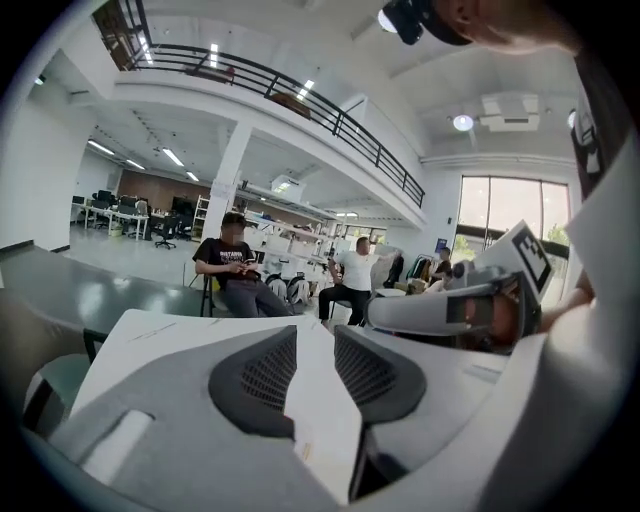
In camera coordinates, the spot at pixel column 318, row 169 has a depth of 2.8 meters.
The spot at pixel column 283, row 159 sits 2.9 meters from the camera.
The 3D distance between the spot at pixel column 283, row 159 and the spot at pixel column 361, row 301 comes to 3.1 meters.
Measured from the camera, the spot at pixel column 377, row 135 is 3.1 meters away.
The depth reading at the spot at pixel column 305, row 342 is 0.5 meters.
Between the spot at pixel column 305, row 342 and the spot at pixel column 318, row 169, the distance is 3.0 meters.
